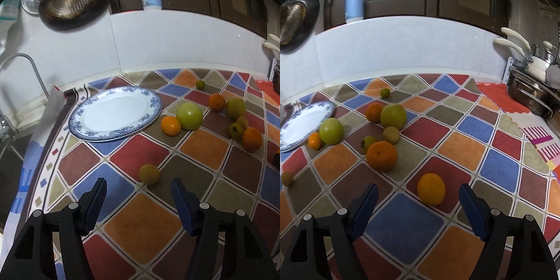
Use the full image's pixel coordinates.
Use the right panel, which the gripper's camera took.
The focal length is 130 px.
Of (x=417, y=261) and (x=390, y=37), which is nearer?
(x=417, y=261)

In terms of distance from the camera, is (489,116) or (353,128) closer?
(353,128)

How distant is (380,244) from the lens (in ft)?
0.344

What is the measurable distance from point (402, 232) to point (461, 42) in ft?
1.731

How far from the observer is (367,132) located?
23.7cm

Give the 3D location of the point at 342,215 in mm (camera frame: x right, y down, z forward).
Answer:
(-48, 45, 61)

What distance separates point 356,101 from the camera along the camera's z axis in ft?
1.104

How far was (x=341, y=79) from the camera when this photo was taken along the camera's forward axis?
35.5 centimetres

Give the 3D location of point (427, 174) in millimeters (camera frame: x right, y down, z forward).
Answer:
(9, 39, 150)

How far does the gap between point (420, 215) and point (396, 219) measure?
0.028m

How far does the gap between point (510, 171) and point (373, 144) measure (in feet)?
0.712

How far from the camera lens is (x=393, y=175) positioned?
0.174 m

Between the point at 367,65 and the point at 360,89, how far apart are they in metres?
0.086

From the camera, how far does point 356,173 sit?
0.171 metres

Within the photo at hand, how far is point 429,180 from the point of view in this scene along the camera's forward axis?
0.141 m

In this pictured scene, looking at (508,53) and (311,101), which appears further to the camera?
(508,53)

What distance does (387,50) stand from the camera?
33.8cm
